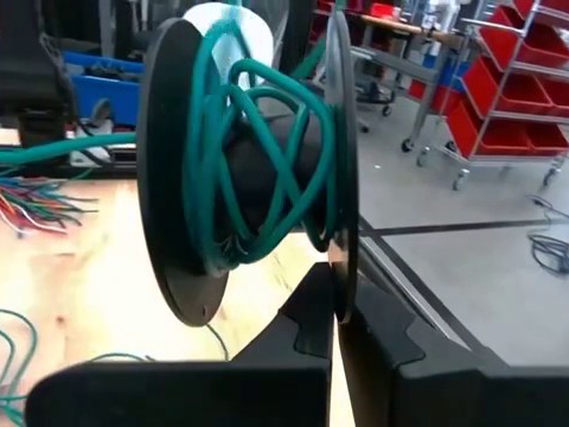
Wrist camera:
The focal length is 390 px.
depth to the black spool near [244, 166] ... 3.9 inches.
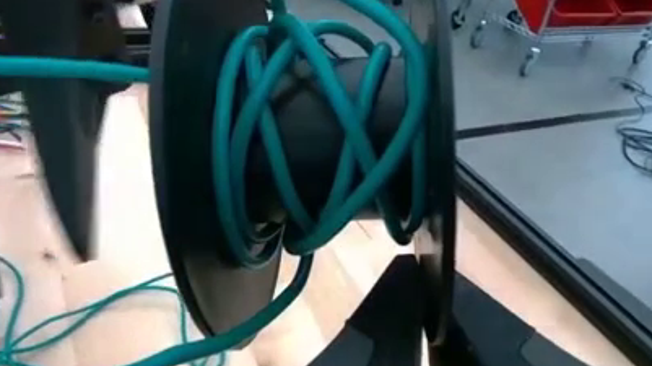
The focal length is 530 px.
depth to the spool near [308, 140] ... 4.0 inches.
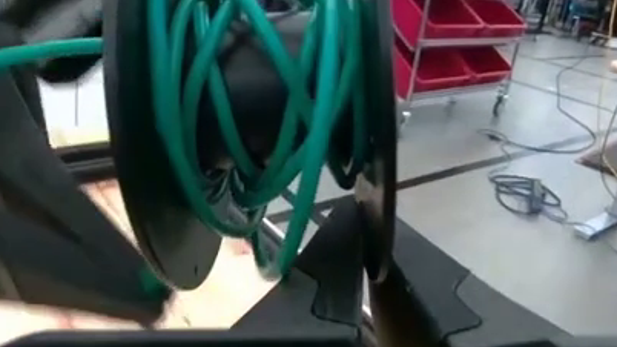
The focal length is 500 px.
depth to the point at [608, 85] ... 187.0 inches.
